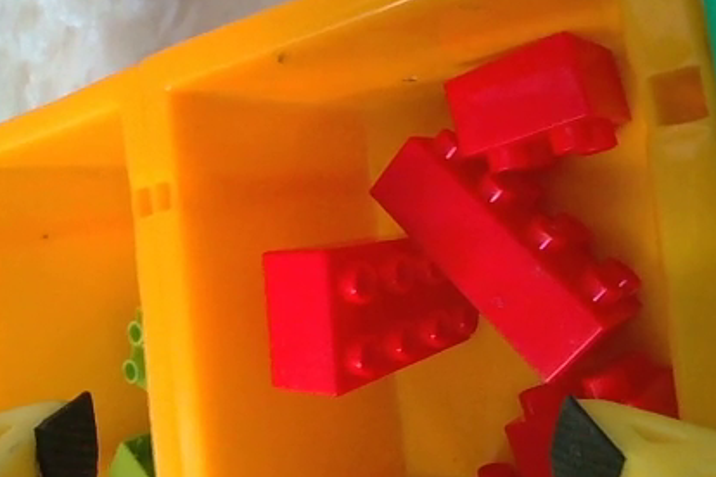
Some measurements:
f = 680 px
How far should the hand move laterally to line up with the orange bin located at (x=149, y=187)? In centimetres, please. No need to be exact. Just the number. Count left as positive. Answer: +4
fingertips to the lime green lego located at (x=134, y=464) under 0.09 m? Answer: No.
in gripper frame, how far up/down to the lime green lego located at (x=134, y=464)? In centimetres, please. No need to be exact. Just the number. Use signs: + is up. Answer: -13
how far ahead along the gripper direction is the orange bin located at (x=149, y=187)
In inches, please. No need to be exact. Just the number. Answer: 3
